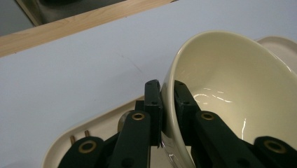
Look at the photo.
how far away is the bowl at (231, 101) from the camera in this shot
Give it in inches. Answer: 5.5 in.
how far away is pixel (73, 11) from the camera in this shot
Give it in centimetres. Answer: 132.6 cm.
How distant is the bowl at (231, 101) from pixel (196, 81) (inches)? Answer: 1.4 in.
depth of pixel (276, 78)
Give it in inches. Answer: 4.2 in.
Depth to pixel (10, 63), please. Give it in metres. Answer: 0.234 m.
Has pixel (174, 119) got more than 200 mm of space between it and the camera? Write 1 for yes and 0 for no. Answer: 0
